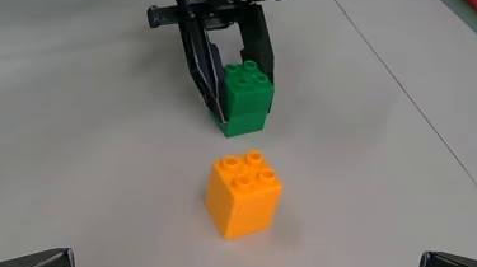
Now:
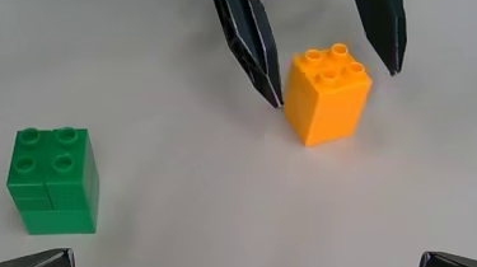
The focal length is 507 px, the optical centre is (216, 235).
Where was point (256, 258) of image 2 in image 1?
out of view
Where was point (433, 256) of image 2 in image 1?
on the gripper
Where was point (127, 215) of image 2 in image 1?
out of view
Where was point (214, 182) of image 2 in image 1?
out of view
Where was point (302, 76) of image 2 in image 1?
[220, 180]
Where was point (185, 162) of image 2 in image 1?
[112, 253]
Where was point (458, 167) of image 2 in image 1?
[361, 260]
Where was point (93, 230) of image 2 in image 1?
out of view
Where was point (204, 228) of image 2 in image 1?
out of view
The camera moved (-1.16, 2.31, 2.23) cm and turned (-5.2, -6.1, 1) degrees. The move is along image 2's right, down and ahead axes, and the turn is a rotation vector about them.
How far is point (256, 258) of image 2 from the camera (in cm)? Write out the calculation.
Match in image 1: out of view, so can't triangulate
Depth ≈ 23.1 cm
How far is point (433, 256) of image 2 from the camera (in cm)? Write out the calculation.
Match in image 1: it moves with the camera, so can't triangulate
Depth ≈ 9.8 cm
